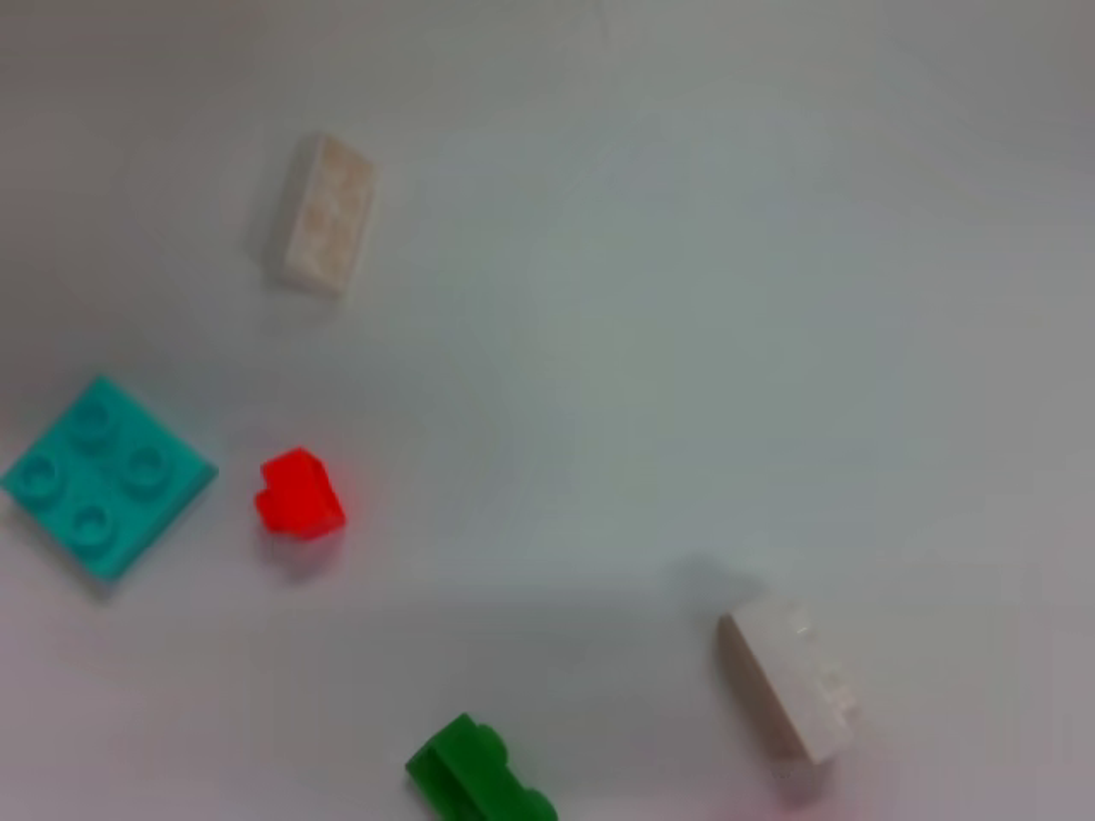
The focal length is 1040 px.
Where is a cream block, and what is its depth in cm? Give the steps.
Pixel: (327, 216)
Edges: (314, 288), (348, 147)
Size in the image = sqrt((348 - 314)^2 + (288 - 147)^2) = 145 px
True size: about 3.2 cm
Distance from the camera = focal length * true size / size in the image = 1040 * 3.2 / 145 = 23.0 cm
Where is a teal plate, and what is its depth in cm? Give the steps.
Pixel: (106, 474)
Edges: (51, 536), (161, 423)
Size in the image = sqrt((161 - 51)^2 + (536 - 423)^2) = 158 px
True size: about 3.2 cm
Distance from the camera = focal length * true size / size in the image = 1040 * 3.2 / 158 = 21.1 cm
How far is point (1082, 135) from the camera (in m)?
0.23
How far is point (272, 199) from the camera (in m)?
0.24
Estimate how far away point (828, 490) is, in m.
0.22
